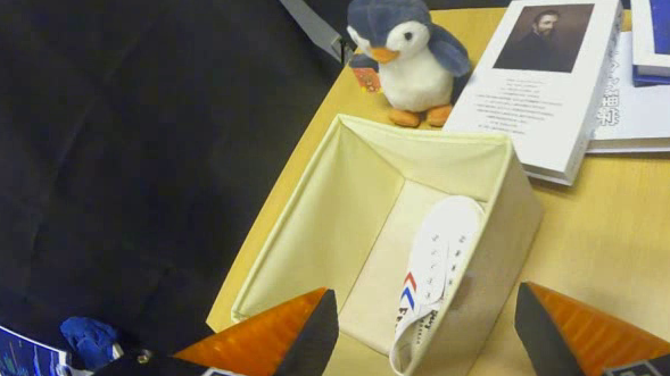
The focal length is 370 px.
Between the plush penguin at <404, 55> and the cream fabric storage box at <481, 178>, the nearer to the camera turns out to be the cream fabric storage box.
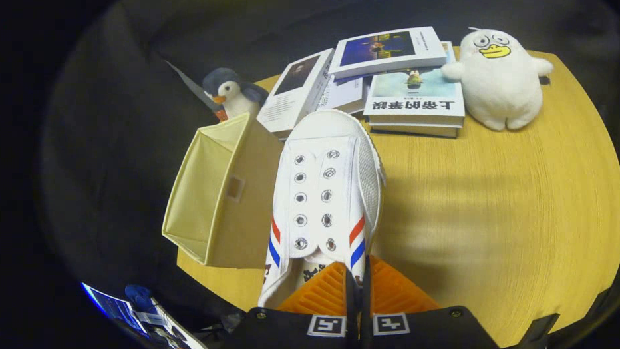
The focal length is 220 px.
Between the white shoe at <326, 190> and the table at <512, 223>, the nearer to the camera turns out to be the white shoe.
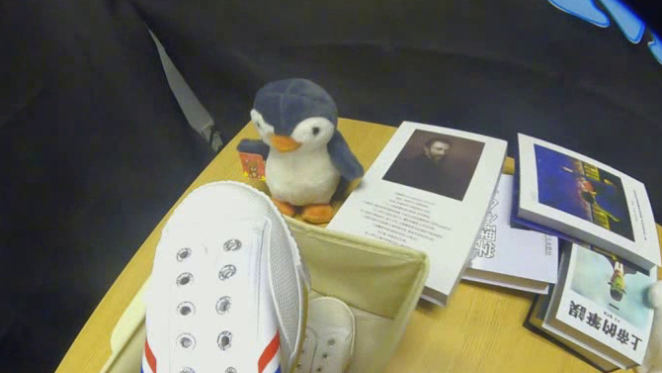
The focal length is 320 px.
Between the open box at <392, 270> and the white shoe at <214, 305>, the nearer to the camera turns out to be the white shoe.
